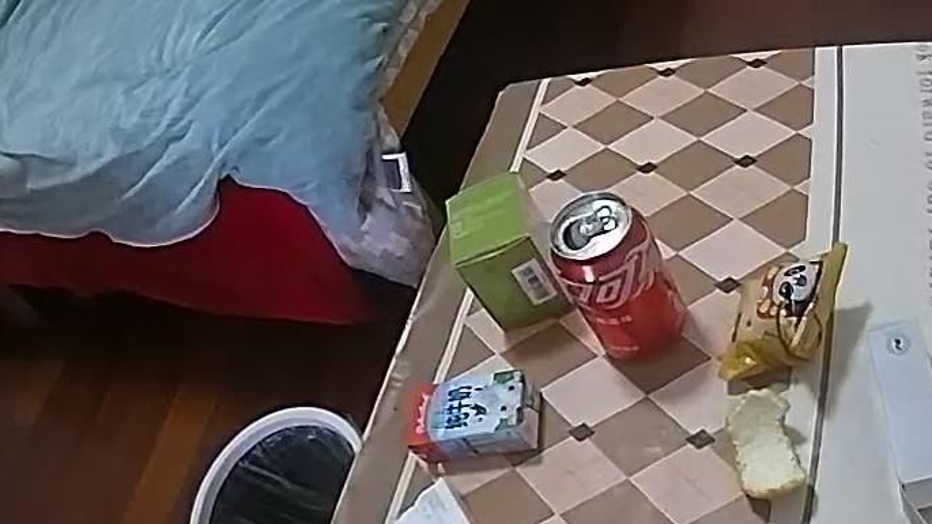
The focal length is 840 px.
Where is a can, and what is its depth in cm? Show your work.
Location: (606, 253)
Edges: (571, 298), (661, 253)
Size in the image = sqrt((661 - 571)^2 + (298 - 253)^2) = 101 px
Physical size: about 6.3 cm
Distance = focal length * physical size / size in the image = 840 * 6.3 / 101 = 52.4 cm
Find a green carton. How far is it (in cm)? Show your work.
Location: (500, 260)
Edges: (472, 185), (527, 325)
Size in the image = sqrt((527 - 472)^2 + (325 - 185)^2) = 150 px
Physical size: about 11.1 cm
Distance = focal length * physical size / size in the image = 840 * 11.1 / 150 = 62.2 cm
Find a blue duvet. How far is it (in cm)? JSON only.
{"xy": [197, 21], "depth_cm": 102.7}
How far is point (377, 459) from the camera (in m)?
0.636
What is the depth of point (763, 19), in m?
1.356
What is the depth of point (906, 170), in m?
0.551
